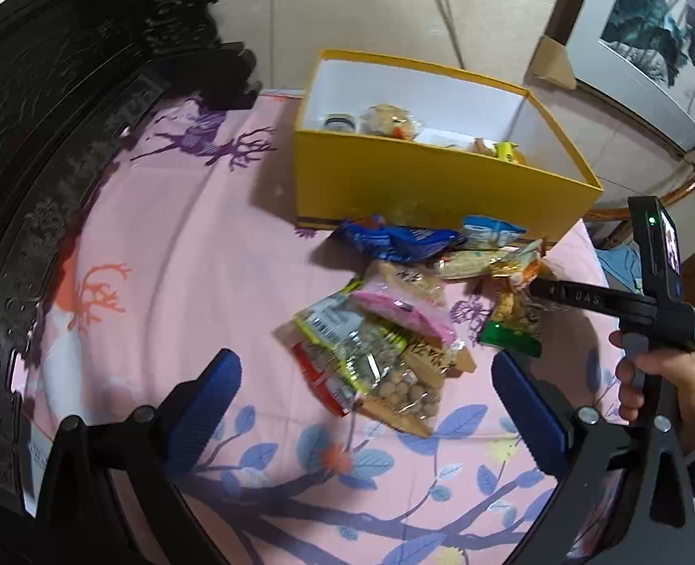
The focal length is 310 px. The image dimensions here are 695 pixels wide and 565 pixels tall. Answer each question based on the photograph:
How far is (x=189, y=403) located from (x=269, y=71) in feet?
1.85

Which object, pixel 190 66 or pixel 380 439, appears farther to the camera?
pixel 190 66

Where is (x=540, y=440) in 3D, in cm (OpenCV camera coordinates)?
(5.6, 4.8, 6.9)

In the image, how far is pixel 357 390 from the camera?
0.21 meters

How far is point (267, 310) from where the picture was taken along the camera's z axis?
0.900 feet

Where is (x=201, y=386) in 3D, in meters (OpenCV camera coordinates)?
(-0.048, 0.034, 0.088)

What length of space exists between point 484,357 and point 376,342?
120 millimetres

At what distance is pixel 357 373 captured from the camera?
21.5cm

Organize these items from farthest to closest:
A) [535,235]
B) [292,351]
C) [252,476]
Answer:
[535,235] → [292,351] → [252,476]

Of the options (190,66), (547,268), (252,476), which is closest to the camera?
(252,476)

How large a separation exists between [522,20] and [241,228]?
0.57 metres

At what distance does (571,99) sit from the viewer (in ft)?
1.42

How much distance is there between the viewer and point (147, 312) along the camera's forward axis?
0.26m

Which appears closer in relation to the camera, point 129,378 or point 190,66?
point 129,378

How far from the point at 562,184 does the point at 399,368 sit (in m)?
0.23

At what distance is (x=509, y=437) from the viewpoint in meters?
0.23

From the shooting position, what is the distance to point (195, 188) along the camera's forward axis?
33.8 cm

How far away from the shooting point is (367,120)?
401 mm

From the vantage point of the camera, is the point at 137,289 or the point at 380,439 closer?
the point at 380,439

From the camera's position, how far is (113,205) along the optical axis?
0.31 meters

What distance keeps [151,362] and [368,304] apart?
20.5cm

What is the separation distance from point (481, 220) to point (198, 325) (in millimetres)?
281

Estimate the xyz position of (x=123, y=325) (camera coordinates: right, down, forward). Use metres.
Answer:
(-0.220, 0.046, 0.242)
